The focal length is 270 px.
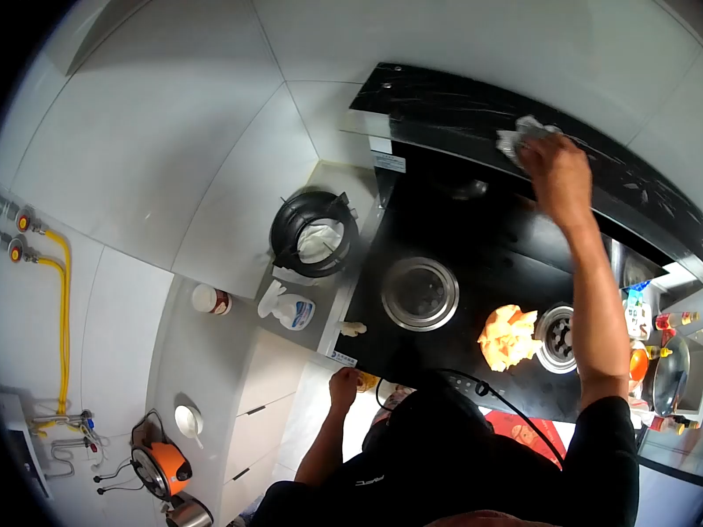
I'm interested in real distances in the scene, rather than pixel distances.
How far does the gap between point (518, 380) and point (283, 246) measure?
2.616 feet

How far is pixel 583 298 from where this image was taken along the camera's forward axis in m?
0.253

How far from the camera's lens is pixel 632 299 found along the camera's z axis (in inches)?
21.73

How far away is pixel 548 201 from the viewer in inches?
10.22

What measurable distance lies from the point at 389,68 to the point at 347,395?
28.57 inches

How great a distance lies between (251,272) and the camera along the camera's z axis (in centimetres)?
76.1

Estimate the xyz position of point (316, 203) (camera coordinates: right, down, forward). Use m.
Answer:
(-0.109, -0.182, 0.806)

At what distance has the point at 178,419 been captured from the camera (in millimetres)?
767

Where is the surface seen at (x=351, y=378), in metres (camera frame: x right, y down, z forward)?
(-0.007, 0.297, 0.654)

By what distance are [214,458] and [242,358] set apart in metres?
0.508

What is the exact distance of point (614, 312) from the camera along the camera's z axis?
0.729ft

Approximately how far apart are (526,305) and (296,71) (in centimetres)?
102.9

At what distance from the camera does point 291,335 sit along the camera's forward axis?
810 millimetres

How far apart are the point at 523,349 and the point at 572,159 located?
2.014ft

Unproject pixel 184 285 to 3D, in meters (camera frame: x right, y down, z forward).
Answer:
(-0.643, 0.075, 0.888)

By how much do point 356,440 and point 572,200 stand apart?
75.3 centimetres

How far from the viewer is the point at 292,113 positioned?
2.152 ft

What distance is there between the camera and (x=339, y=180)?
897 millimetres
